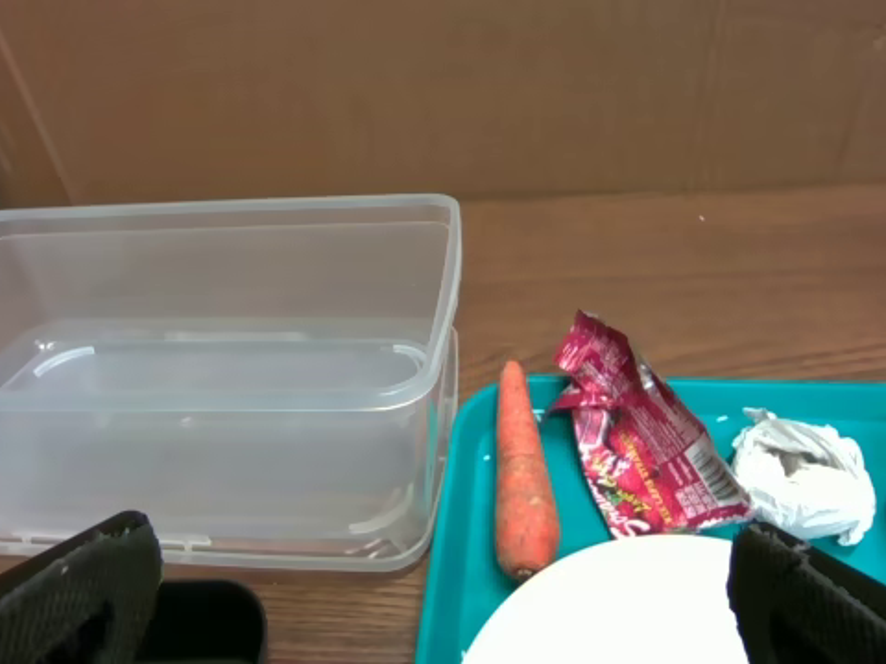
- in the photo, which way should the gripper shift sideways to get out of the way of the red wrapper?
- Left.
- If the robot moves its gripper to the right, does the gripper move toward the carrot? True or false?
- True.
